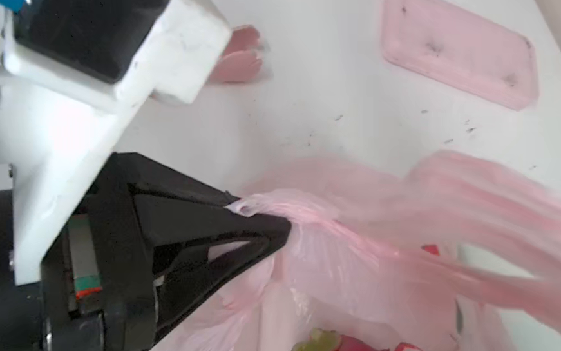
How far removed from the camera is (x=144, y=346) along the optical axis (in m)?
0.14

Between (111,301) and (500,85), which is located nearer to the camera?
(111,301)

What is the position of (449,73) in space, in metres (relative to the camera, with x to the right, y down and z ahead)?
(0.188, -0.106, 0.462)

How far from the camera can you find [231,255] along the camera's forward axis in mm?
204

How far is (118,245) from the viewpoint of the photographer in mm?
142

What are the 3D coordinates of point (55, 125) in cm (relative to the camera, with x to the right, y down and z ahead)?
(-6.1, -1.3, 12.4)

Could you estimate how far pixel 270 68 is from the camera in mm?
423

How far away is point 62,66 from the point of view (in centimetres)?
10.9

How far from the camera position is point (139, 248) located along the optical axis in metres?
0.14

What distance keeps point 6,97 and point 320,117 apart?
12.83 inches

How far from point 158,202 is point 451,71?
0.39 metres

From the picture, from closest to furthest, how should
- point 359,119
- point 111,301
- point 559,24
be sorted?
point 111,301 < point 359,119 < point 559,24

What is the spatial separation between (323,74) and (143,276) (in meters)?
0.34

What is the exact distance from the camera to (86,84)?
0.367 ft

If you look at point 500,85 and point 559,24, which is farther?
point 559,24

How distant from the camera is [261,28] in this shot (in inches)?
17.04

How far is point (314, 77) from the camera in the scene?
17.13 inches

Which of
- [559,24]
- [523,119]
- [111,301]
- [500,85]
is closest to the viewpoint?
[111,301]

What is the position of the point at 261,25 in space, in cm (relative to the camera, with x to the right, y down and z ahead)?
(-1.7, -14.3, 43.3)

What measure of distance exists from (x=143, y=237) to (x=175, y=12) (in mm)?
72

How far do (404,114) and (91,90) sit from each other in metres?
0.39

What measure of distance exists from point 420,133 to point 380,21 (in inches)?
5.13
